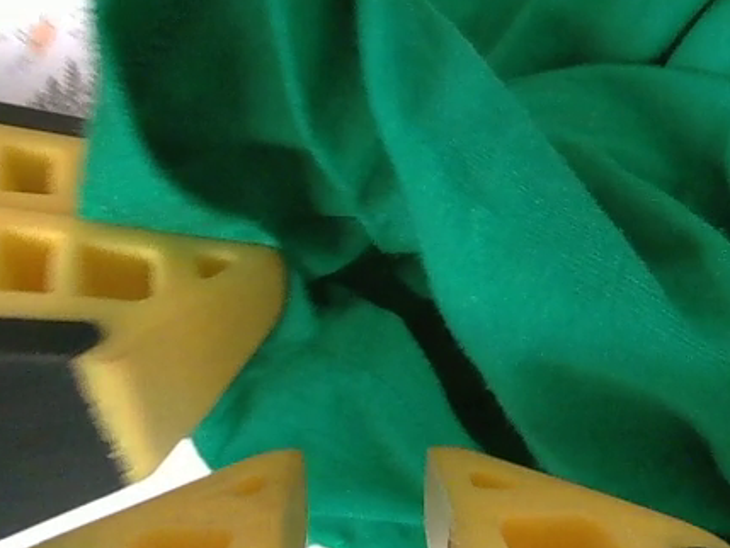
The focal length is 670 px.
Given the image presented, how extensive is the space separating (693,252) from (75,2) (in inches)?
10.94

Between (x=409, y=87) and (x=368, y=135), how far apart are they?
1.3 centimetres

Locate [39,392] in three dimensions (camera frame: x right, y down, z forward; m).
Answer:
(-0.040, 0.015, 0.083)

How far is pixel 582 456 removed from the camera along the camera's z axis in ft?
0.37

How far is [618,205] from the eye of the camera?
0.12 metres

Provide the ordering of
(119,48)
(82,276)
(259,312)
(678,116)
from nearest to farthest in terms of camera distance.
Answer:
(119,48), (82,276), (259,312), (678,116)

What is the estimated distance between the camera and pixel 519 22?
0.489ft

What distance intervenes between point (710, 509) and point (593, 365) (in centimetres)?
3.9

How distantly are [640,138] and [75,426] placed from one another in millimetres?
117

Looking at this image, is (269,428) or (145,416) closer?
(145,416)

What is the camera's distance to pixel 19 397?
8.2cm

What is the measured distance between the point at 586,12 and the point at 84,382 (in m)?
0.13

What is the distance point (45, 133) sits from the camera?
0.343 ft

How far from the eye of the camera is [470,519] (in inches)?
2.85

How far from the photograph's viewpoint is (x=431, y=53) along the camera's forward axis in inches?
3.20

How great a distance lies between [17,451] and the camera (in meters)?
0.09

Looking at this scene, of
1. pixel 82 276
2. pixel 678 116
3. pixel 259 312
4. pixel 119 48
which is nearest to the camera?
pixel 119 48

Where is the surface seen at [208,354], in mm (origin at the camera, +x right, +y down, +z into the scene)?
(-24, 12, 102)

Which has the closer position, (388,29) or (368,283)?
(388,29)

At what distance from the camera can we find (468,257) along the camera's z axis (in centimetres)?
9.1

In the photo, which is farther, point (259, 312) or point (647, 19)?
point (647, 19)

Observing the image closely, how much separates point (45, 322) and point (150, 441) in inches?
1.03

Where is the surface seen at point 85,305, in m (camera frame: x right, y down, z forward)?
(-0.036, 0.004, 0.087)
